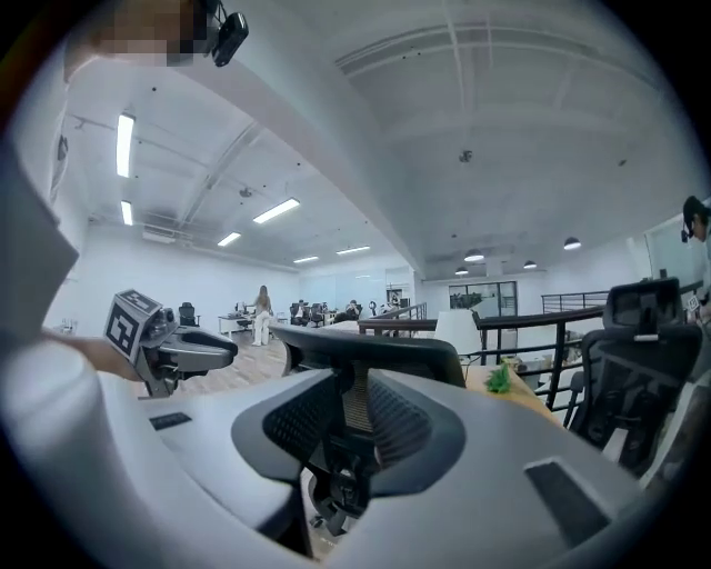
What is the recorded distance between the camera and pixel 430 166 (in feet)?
7.877

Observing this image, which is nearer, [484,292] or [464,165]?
[464,165]

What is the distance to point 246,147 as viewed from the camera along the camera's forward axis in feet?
5.772

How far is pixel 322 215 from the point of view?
4339mm

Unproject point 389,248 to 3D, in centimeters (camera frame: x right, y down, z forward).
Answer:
(121.0, -117.3, 565.0)

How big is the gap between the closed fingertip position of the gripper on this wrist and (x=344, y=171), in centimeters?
136.0

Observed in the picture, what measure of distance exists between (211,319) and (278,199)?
4.202 metres

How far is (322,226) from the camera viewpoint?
4.949 meters

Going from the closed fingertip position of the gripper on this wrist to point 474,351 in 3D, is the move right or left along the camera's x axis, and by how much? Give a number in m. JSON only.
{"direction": "right", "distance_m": 0.487}

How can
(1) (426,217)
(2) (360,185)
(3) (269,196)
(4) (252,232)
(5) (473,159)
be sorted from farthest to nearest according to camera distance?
(4) (252,232) → (1) (426,217) → (3) (269,196) → (5) (473,159) → (2) (360,185)

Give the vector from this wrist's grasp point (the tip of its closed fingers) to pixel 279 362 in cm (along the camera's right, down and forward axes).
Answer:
(-141.9, 148.2, 273.7)

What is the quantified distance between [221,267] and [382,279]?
5.463 metres

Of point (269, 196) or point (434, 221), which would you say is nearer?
point (269, 196)

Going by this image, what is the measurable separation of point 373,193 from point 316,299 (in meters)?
4.954

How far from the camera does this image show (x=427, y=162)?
7.672 ft

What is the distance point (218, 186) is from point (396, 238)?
3696 millimetres

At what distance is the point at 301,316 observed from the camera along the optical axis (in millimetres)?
5582

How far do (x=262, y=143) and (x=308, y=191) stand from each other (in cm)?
148.8

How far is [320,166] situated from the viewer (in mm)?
1057

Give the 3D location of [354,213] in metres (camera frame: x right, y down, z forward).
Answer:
(0.014, -1.856, 4.346)

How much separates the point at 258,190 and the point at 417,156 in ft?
10.485

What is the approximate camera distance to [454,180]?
266.5 cm

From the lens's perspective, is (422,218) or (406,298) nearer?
(422,218)

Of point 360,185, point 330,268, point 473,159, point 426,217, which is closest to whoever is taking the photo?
point 360,185

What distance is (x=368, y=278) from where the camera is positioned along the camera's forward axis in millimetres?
5710

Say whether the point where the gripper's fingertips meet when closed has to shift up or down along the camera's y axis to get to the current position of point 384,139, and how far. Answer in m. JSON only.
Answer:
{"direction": "up", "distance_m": 2.093}

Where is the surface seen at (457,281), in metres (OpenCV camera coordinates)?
(3.875, -0.018, 5.727)
